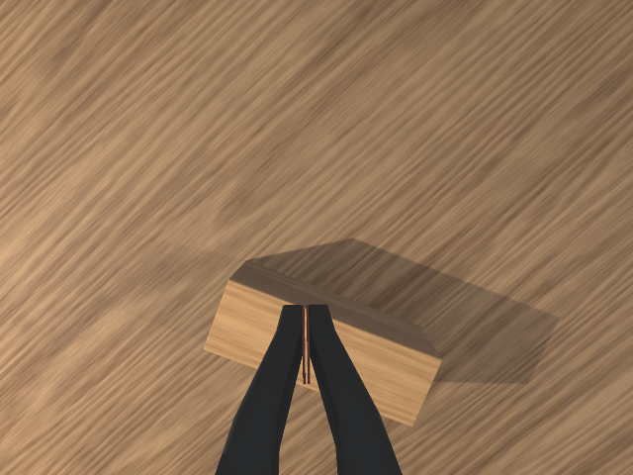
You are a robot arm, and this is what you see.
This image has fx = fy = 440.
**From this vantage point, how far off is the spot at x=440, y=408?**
Approx. 34.4 cm.

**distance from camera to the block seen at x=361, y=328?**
Approx. 27.3 cm.

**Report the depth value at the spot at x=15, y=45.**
Approx. 31.3 cm.

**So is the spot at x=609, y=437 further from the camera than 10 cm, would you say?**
Yes.

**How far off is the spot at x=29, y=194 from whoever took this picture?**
Approx. 32.7 cm.

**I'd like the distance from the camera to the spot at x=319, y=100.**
Approx. 31.5 cm.

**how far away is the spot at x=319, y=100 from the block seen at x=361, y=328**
Approx. 16.2 cm.

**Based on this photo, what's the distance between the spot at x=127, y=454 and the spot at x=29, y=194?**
Approx. 21.8 cm.

